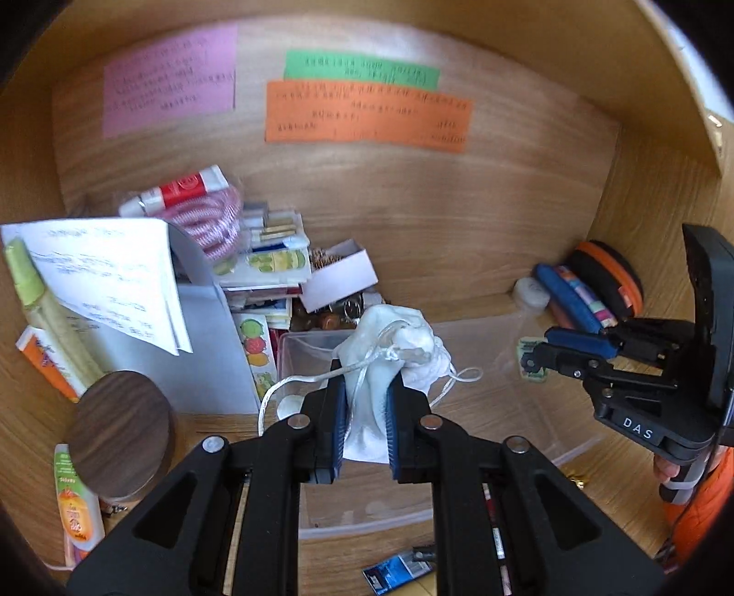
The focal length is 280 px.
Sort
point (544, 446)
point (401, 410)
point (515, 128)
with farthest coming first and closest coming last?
point (515, 128), point (544, 446), point (401, 410)

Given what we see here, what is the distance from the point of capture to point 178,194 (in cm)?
16.9

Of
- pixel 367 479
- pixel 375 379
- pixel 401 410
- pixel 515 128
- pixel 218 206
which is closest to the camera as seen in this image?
pixel 401 410

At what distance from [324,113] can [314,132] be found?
2.1cm

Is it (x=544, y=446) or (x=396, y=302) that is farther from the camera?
(x=396, y=302)

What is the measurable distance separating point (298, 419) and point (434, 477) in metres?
0.042

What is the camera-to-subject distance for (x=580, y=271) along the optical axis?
1.199ft

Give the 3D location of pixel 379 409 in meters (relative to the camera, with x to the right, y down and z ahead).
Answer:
(0.005, 0.043, 0.103)

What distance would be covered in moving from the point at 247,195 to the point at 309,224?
0.073 metres

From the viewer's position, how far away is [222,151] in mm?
214

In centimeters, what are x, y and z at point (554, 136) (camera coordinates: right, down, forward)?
(25.6, -21.8, 27.4)

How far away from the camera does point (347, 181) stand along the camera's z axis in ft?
0.883

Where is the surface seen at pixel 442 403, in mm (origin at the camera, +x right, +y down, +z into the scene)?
(78, 110, 268)

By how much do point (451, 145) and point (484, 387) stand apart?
27.1 centimetres

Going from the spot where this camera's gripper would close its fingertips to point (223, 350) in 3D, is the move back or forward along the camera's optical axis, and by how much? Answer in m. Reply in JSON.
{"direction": "forward", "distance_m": 0.065}

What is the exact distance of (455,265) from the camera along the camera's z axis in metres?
0.372

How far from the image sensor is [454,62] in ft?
0.660

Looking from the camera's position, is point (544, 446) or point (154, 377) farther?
point (544, 446)

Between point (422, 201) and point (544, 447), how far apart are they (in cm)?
30.7

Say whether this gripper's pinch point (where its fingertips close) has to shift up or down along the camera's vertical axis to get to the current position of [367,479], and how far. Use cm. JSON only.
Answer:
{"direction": "down", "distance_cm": 12.1}

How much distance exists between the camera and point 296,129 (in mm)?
222

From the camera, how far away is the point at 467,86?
22.2 centimetres

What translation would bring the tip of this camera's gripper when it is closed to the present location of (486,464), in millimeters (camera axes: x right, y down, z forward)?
(33, 10, -69)

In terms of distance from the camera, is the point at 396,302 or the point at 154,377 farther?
the point at 396,302

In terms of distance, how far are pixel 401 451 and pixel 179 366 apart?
0.209 m

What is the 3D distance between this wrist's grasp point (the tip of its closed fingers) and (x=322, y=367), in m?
0.138

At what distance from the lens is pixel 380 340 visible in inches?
4.43
